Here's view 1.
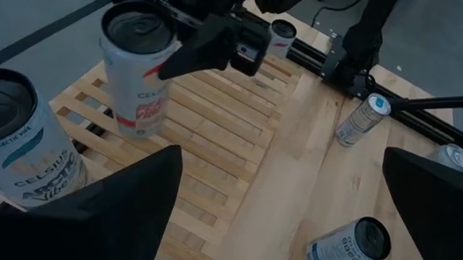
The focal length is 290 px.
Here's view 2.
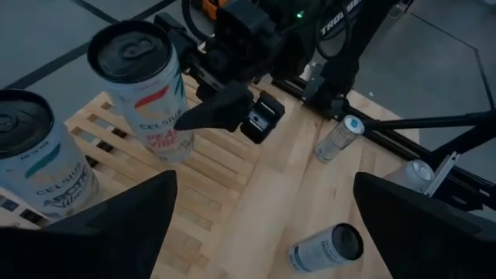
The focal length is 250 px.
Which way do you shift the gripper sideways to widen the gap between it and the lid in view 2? Right.
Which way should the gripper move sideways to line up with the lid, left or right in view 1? Left.
